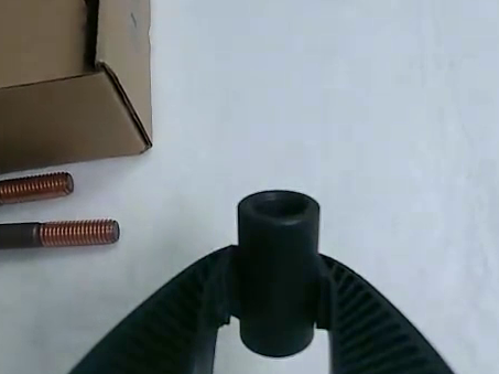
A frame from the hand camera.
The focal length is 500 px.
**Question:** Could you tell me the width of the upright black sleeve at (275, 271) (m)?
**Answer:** 0.022 meters

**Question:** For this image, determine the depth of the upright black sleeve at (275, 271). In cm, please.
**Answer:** 11.4 centimeters

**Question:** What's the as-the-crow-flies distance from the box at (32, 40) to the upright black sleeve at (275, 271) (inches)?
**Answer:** 7.3 inches

